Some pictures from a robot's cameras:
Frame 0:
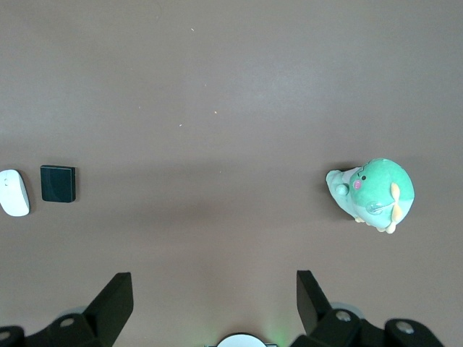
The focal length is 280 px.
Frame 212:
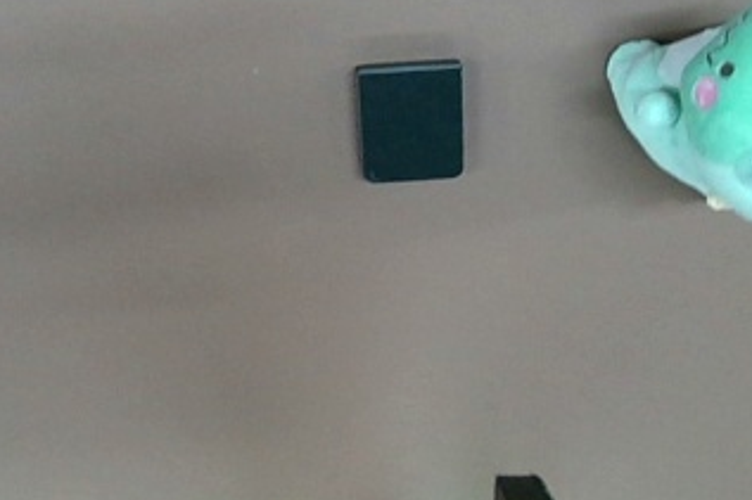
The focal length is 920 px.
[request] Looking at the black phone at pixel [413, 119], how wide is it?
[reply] 7cm
